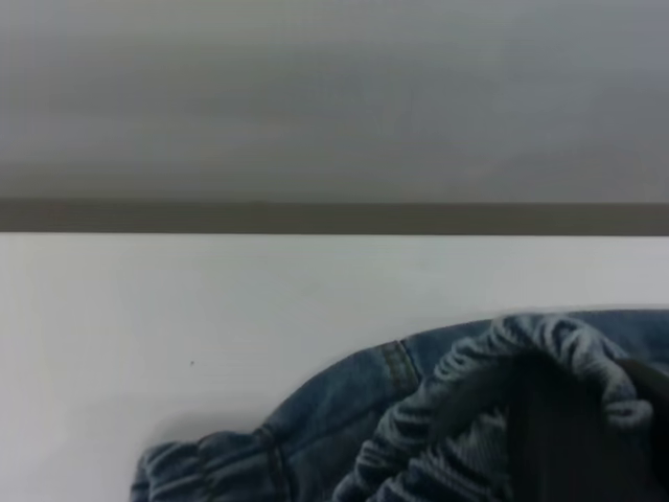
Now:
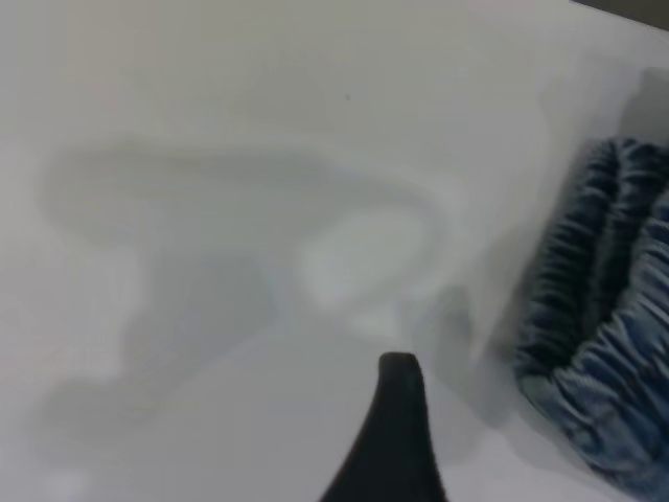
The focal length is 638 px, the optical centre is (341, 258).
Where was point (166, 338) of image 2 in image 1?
out of view
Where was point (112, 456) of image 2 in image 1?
out of view
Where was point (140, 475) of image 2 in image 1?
out of view
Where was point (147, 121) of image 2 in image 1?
out of view
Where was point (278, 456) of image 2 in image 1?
out of view
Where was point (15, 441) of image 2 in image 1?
out of view
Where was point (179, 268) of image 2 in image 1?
out of view
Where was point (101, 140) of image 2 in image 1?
out of view
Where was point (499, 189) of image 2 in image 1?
[81, 429]
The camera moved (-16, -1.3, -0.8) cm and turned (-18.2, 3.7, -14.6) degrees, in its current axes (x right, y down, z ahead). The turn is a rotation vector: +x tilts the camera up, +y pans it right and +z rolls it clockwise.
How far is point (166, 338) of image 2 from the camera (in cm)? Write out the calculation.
In image 1: out of view, so can't triangulate
Estimated depth ≈ 19.1 cm
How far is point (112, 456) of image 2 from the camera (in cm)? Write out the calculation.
In image 1: out of view, so can't triangulate
Estimated depth ≈ 18.5 cm
